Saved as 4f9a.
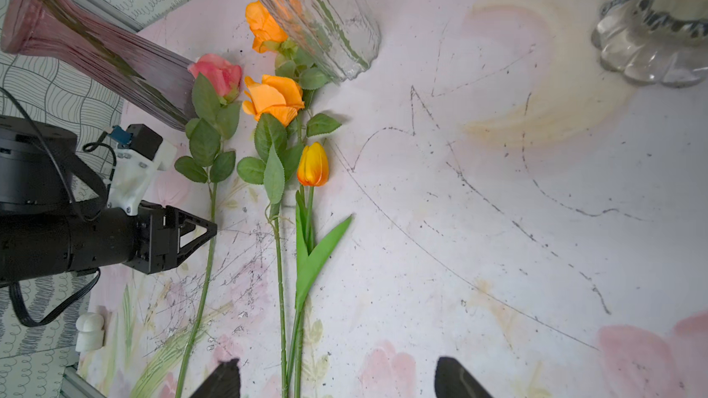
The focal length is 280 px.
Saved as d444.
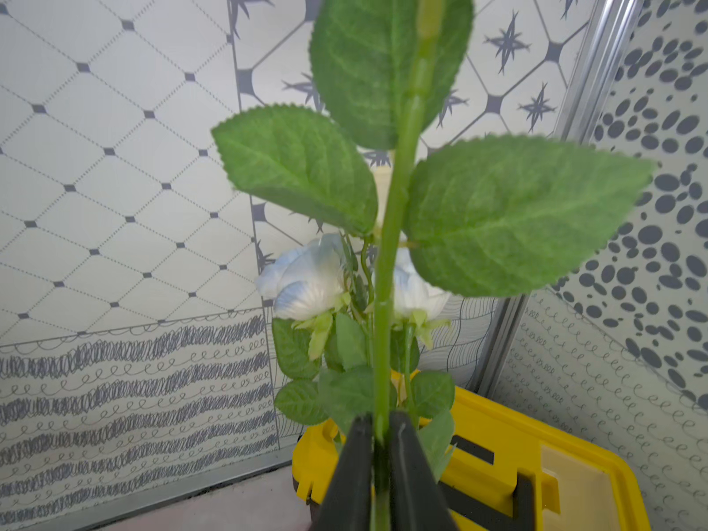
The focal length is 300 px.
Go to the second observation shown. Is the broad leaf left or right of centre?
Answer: Right.
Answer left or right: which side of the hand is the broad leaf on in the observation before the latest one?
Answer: Left.
